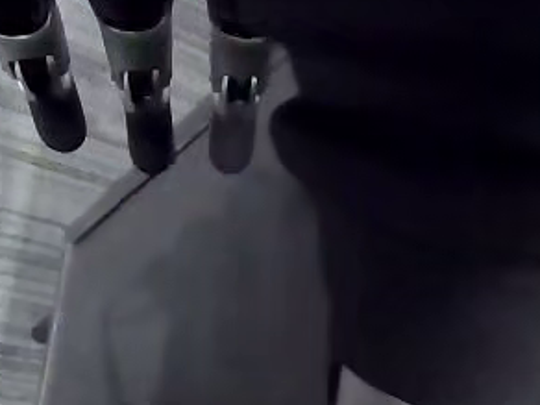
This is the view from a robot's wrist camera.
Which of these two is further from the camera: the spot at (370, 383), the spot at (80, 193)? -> spot at (80, 193)
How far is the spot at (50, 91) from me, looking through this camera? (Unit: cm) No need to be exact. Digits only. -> 15
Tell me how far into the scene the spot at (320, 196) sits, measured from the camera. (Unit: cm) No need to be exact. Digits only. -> 7
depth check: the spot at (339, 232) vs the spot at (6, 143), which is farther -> spot at (6, 143)
